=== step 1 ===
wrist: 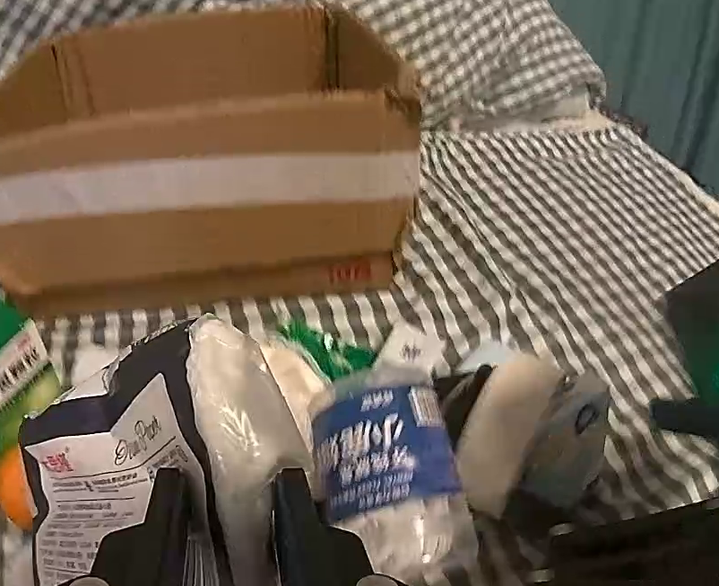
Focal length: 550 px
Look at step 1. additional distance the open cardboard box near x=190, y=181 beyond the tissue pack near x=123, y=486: 15.7 cm
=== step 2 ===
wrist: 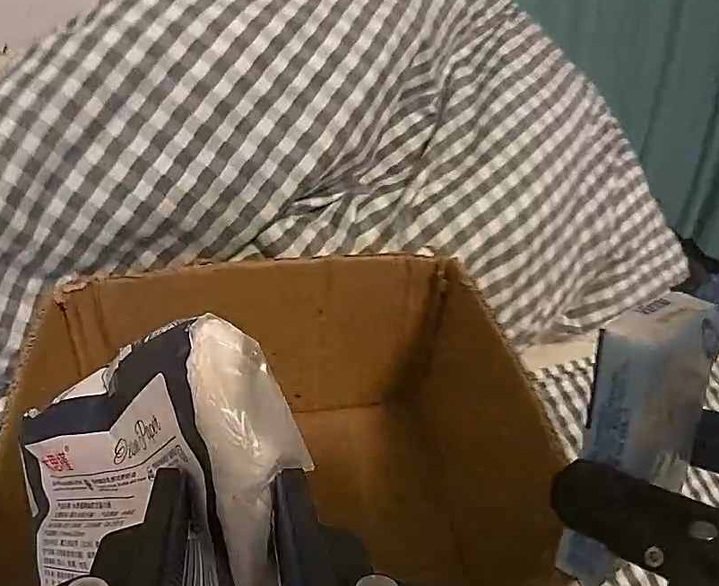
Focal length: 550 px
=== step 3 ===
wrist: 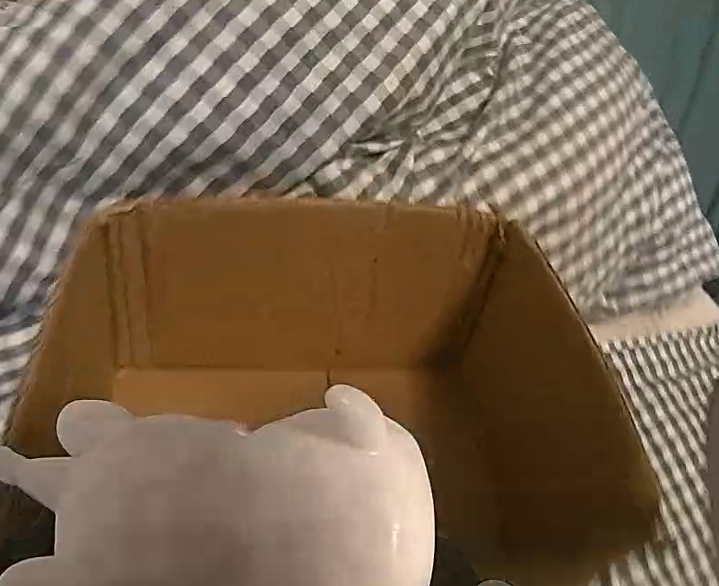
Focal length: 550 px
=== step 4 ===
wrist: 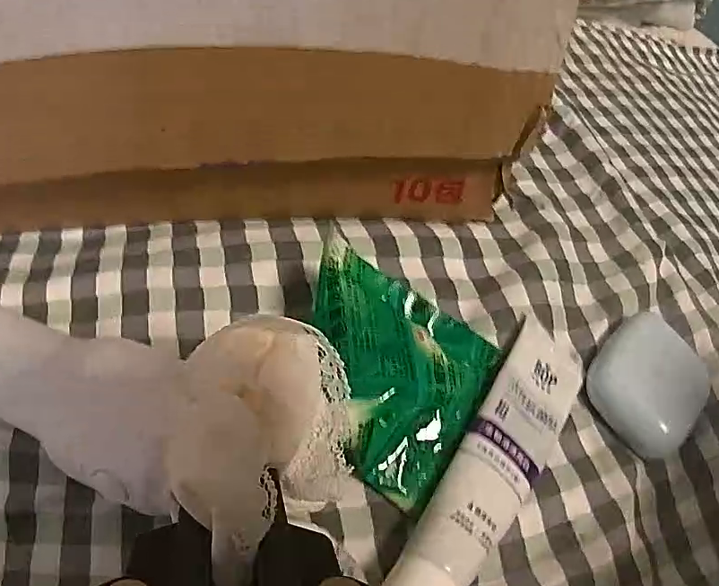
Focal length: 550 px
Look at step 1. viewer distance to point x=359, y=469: 20.5 cm
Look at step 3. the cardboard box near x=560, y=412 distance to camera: 27.8 cm
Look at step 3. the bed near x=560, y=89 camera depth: 41.6 cm
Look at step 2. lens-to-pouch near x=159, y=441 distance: 12.1 cm
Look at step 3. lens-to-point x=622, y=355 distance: 47.4 cm
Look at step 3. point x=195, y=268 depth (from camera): 31.8 cm
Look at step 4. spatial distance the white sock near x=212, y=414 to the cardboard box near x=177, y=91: 9.9 cm
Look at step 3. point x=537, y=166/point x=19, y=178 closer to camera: point x=19, y=178
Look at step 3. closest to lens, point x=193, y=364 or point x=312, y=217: point x=312, y=217
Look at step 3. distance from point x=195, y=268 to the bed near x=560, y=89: 32.5 cm
